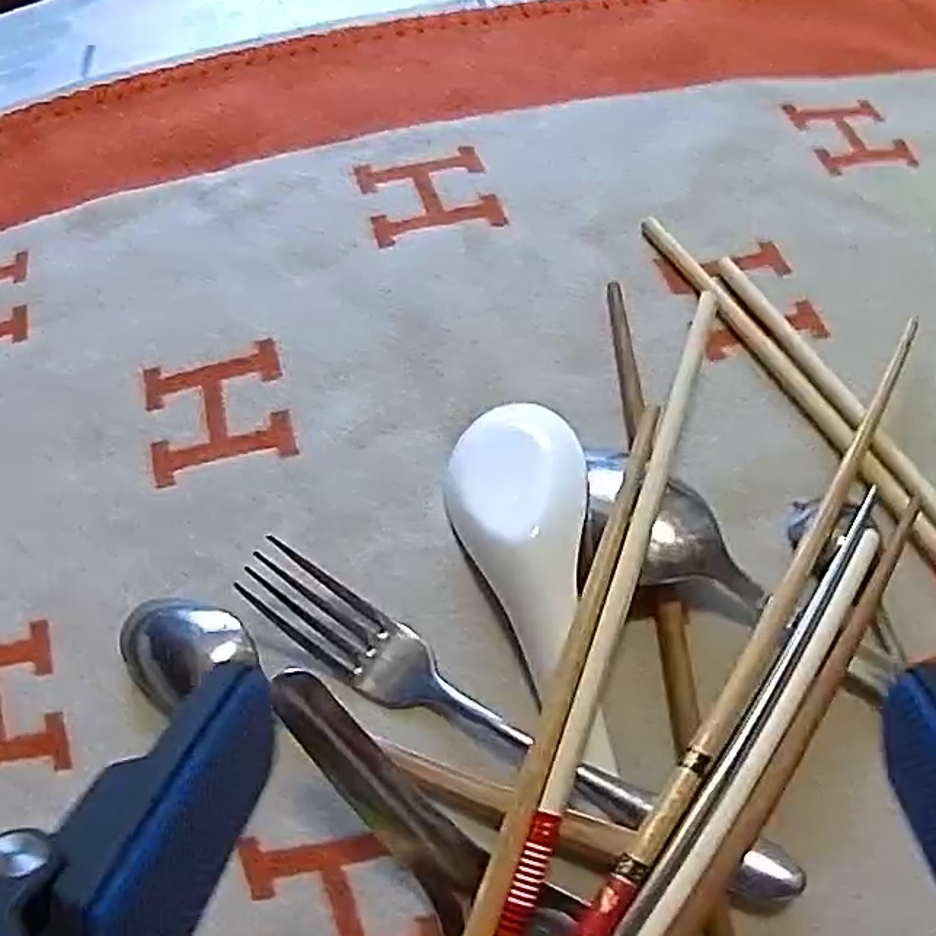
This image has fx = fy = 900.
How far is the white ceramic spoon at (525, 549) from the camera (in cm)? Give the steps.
Actual size ≈ 3.0 cm
Opposite edges: (465, 549), (578, 549)
Apparent size = 578 − 465 = 113 px
Depth = focal length × actual size ÷ apparent size = 900 × 3.0 ÷ 113 = 23.9 cm
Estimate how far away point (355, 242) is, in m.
0.297
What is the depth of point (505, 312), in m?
0.286
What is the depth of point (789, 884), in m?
0.195
